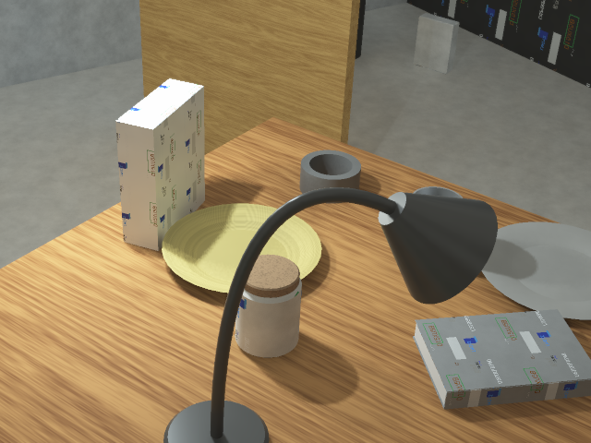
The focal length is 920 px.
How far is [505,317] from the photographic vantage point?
1293 mm

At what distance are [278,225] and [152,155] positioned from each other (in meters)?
0.467

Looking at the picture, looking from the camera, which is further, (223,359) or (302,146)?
(302,146)

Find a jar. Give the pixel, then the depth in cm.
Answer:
(270, 308), 118.8 cm

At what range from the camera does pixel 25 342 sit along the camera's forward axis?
1245 millimetres

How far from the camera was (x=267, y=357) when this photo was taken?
123.4 cm

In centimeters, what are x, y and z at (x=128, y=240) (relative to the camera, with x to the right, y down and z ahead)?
(-26.4, 3.0, 145.1)

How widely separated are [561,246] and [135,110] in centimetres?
71.8

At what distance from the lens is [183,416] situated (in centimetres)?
111.8

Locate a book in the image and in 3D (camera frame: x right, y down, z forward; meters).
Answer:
(502, 358), at (0.276, 0.182, 1.218)

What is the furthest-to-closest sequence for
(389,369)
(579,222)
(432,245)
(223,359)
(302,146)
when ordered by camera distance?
(579,222) → (302,146) → (389,369) → (223,359) → (432,245)

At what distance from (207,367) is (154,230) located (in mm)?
289

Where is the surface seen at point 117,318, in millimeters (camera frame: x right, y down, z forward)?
(-252, 138, 1297)

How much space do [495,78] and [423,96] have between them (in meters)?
0.408

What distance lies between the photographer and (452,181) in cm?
327.2

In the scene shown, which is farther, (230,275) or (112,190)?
(112,190)

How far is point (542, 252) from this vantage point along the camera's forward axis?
1.482 metres

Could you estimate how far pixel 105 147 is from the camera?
336.5 cm

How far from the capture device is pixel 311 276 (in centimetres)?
140.4
